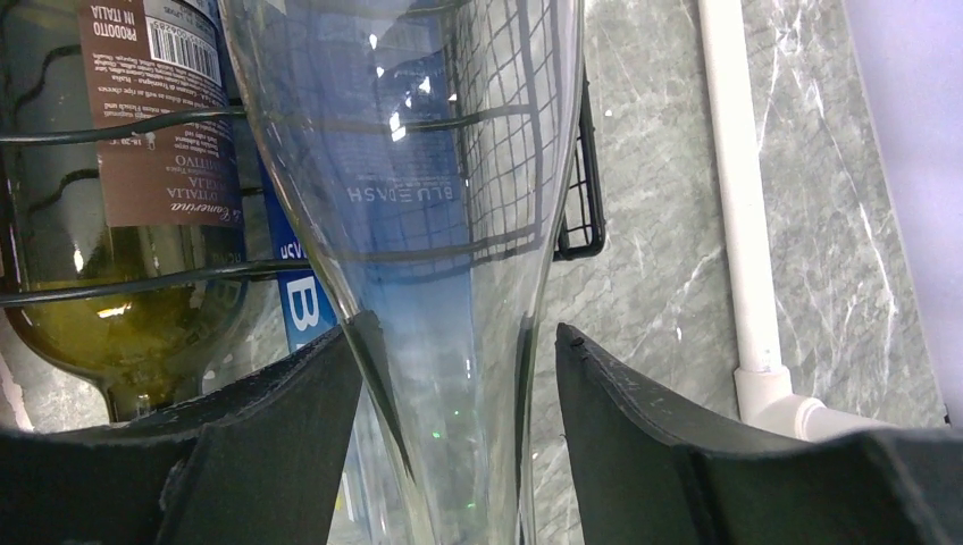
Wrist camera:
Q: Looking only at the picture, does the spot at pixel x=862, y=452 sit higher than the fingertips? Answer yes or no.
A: No
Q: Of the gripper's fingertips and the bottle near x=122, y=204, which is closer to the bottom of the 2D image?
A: The gripper's fingertips
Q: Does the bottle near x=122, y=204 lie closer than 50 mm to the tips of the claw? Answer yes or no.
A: No
